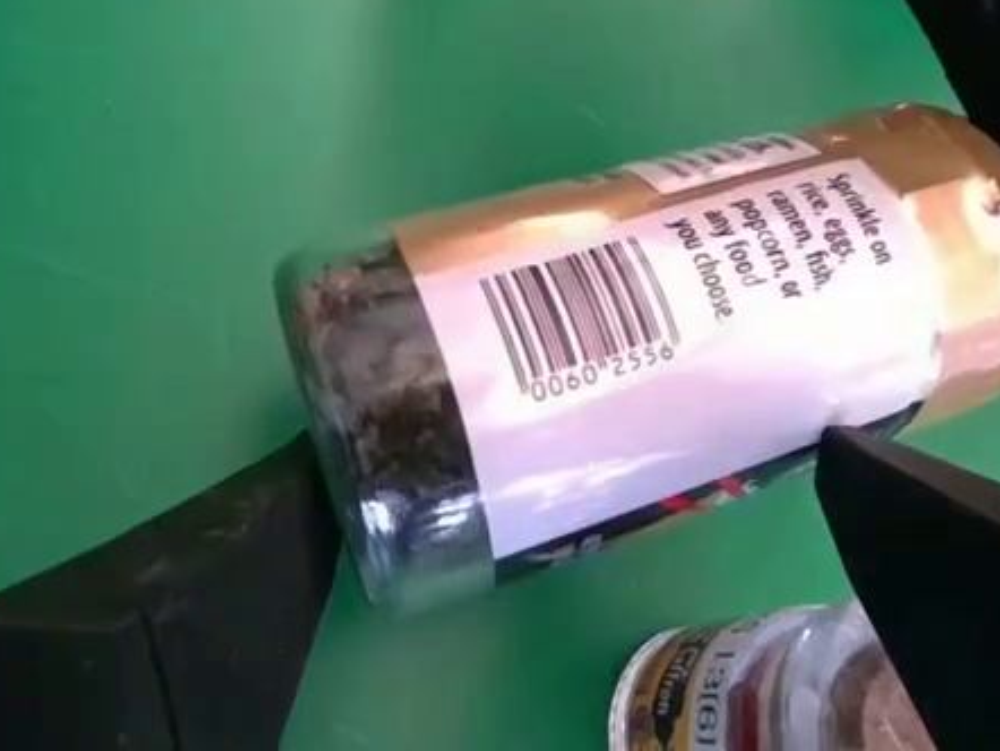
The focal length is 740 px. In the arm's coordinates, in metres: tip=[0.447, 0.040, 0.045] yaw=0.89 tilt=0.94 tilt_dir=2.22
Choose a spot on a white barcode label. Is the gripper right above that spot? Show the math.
White barcode label: pixel (659, 344)
Going straight down, the gripper lands at: (581, 467)
Gap right in the picture ≈ 0.001 m
Gap up in the picture ≈ 0.007 m
Picture right, in the arm's axes = (cos(yaw), sin(yaw)) = (cos(0.89), sin(0.89)) = (0.629, 0.777)
Picture up, in the arm's axes = (-sin(yaw), cos(yaw)) = (-0.777, 0.629)
Move = gap right × picture right + gap up × picture up = 0.001 × (0.629, 0.777) + 0.007 × (-0.777, 0.629) = (-0.005, 0.005) m
Goal = tip + move = (0.447, 0.040) + (-0.005, 0.005) = (0.442, 0.045) m
Length of the move = √((-0.005)² + 0.005²) = 0.007 m
Lined up (within 0.02 m)? 0.007 < 0.02, so yes
